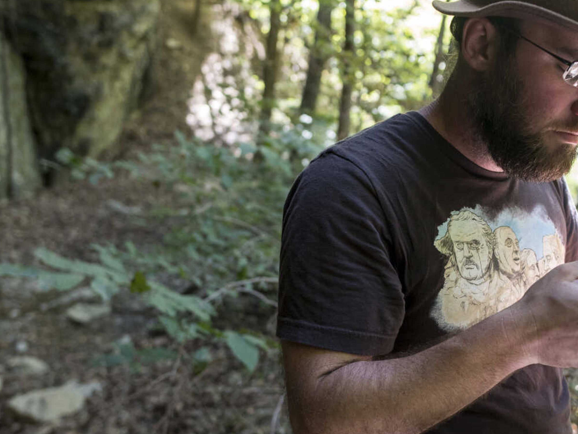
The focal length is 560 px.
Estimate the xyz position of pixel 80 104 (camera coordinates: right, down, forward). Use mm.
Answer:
(-2783, -1504, 7911)

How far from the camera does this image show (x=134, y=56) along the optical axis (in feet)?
29.1

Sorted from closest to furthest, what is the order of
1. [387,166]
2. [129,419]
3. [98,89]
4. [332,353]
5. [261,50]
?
[332,353] → [387,166] → [129,419] → [98,89] → [261,50]

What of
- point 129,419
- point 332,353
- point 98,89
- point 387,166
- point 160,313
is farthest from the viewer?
point 98,89

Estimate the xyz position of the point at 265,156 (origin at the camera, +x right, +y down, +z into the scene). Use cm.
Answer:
(-14, -37, 348)

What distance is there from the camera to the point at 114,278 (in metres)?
2.11

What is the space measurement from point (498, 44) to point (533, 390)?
84 centimetres

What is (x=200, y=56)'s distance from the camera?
38.3ft

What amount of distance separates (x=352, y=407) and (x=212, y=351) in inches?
126

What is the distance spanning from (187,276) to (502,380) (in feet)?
6.21

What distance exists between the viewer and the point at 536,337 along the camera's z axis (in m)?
0.93

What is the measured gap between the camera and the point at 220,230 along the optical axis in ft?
12.0

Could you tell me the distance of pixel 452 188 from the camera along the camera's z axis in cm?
129

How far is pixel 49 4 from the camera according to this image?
24.2 feet

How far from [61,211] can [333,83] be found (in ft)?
11.7

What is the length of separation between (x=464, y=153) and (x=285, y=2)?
5.05 meters

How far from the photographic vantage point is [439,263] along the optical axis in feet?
3.98

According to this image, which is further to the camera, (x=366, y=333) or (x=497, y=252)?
(x=497, y=252)

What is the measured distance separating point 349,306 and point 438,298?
0.92ft

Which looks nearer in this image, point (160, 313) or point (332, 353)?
point (332, 353)

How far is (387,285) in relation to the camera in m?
1.09

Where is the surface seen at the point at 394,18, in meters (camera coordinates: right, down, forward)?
(0.84, -1.57, 4.48)

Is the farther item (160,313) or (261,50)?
(261,50)
